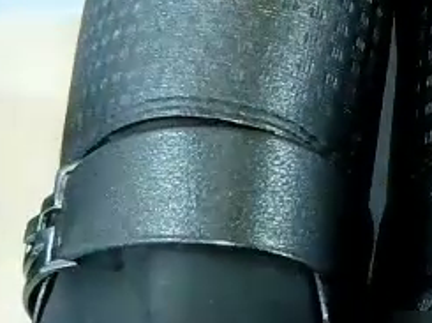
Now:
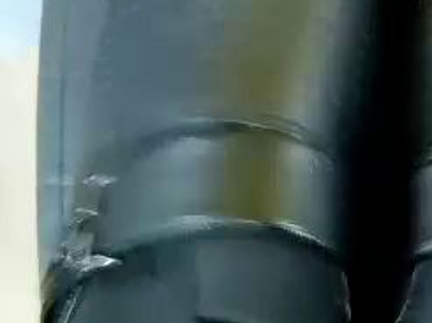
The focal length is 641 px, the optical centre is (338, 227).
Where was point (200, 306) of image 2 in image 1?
moved
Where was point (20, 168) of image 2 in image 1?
hidden
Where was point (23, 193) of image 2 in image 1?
hidden
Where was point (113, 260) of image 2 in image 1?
moved
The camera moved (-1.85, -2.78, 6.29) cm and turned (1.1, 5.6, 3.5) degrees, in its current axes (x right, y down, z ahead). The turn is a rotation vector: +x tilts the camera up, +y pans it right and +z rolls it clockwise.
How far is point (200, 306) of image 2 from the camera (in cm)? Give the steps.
Match in image 1: it moved, so can't triangulate
Estimated depth ≈ 10.7 cm
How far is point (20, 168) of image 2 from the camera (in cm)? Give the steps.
Match in image 1: hidden, so can't triangulate
Estimated depth ≈ 30.1 cm
